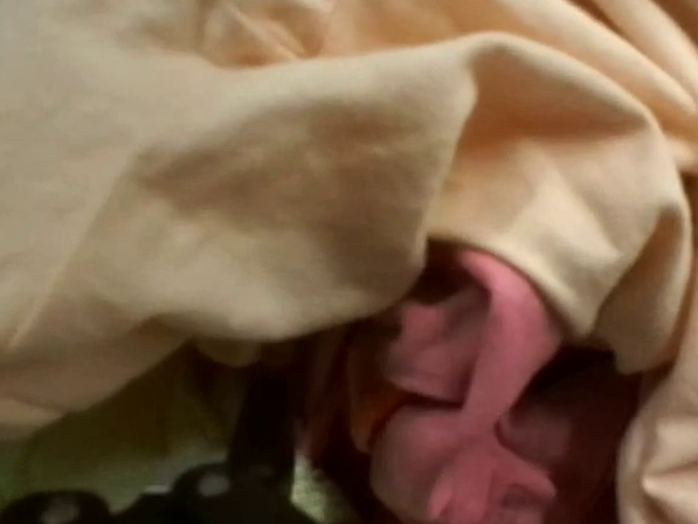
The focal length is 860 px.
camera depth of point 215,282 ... 11.7 centimetres
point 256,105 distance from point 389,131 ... 1.8 centimetres
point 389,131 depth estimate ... 11.6 centimetres
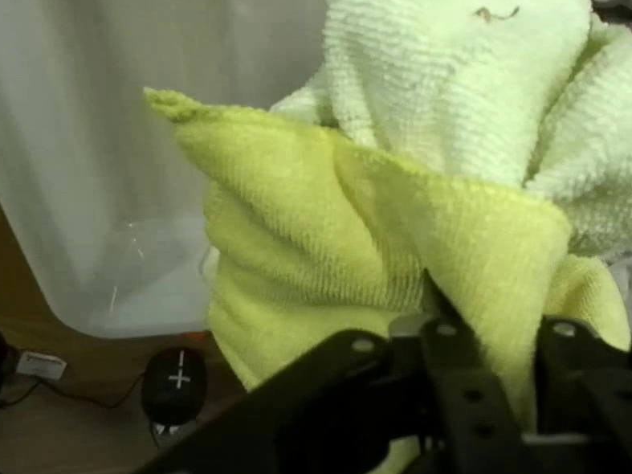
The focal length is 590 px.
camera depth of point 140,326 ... 41.0 centimetres
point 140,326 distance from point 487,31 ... 33.6 centimetres
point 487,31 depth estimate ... 13.4 centimetres
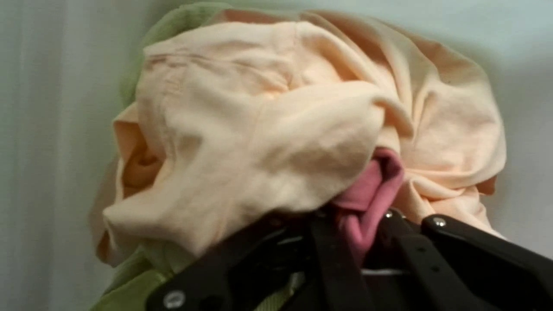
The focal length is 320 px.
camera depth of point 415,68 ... 15.0 centimetres
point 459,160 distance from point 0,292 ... 22.0 centimetres
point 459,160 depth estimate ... 14.0 centimetres
